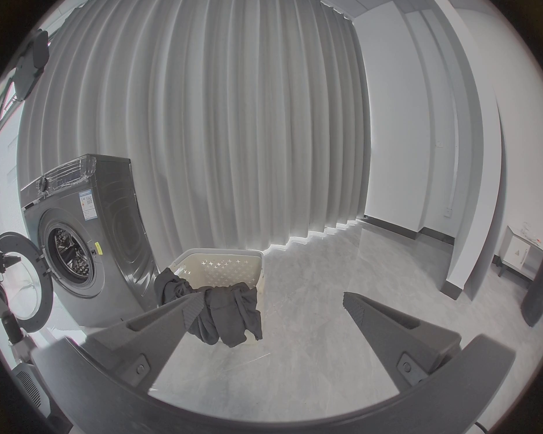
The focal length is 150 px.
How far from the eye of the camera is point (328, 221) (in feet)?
5.055

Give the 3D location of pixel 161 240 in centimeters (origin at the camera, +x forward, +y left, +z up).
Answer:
(87.6, 74.4, -15.4)

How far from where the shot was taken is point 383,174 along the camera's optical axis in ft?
4.834

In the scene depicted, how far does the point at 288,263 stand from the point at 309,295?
336 millimetres

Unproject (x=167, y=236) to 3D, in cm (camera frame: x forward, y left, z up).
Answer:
(91.7, 72.1, -13.0)

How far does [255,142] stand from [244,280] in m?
0.865

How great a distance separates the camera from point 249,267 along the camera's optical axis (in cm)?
65.2

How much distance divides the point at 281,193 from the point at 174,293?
967 millimetres

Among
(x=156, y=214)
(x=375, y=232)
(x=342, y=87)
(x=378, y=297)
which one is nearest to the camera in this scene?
(x=378, y=297)

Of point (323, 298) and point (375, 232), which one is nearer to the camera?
point (323, 298)

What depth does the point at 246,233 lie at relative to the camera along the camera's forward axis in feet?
3.756

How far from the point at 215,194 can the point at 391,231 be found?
187.4cm

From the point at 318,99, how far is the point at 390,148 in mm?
980

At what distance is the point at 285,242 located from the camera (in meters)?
1.313

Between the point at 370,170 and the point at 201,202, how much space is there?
6.110ft

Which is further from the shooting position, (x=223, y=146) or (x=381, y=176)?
(x=381, y=176)

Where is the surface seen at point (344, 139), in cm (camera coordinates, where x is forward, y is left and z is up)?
(131.0, -72.7, 77.9)

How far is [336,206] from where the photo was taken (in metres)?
1.496

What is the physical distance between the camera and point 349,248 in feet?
4.080

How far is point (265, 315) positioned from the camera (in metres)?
0.673

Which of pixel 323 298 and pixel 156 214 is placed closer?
pixel 323 298

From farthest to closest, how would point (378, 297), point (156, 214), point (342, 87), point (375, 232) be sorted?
point (375, 232) > point (342, 87) > point (156, 214) > point (378, 297)

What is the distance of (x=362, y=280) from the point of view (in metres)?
0.844
